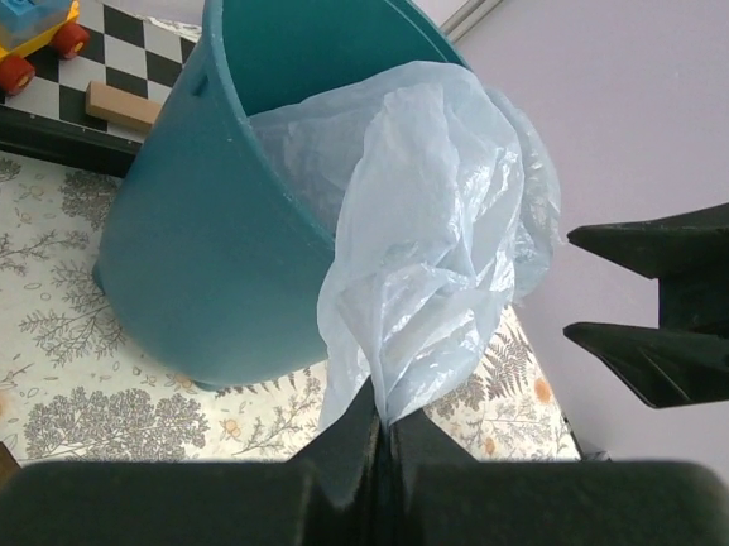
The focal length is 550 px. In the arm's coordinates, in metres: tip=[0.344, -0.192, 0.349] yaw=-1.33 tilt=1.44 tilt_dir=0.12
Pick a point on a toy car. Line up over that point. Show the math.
Toy car: pixel (9, 39)
Spot straight below the gripper: (387, 377)
Error right in the image ≈ -0.138 m
Error up in the image ≈ 0.298 m
Image right, in the arm's axes = (cos(yaw), sin(yaw)) = (cos(-1.33), sin(-1.33)) = (0.238, -0.971)
Image up, in the arm's axes = (-sin(yaw), cos(yaw)) = (0.971, 0.238)
Move = error right × image right + error up × image up = -0.138 × (0.238, -0.971) + 0.298 × (0.971, 0.238) = (0.257, 0.205) m
Target = tip + move = (0.344, -0.192) + (0.257, 0.205) = (0.601, 0.013) m
Length of the move = √(0.257² + 0.205²) = 0.329 m
Lined up before the move (within 0.02 m)? 0.329 ≥ 0.02, so no
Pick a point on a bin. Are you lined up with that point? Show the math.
Bin: pixel (198, 240)
Spot straight below the gripper: (387, 377)
Error right in the image ≈ -0.012 m
Error up in the image ≈ 0.124 m
Image right, in the arm's axes = (cos(yaw), sin(yaw)) = (cos(-1.33), sin(-1.33)) = (0.238, -0.971)
Image up, in the arm's axes = (-sin(yaw), cos(yaw)) = (0.971, 0.238)
Move = error right × image right + error up × image up = -0.012 × (0.238, -0.971) + 0.124 × (0.971, 0.238) = (0.118, 0.041) m
Target = tip + move = (0.344, -0.192) + (0.118, 0.041) = (0.462, -0.151) m
Length of the move = √(0.118² + 0.041²) = 0.125 m
Lined up (within 0.02 m)? 0.125 ≥ 0.02, so no
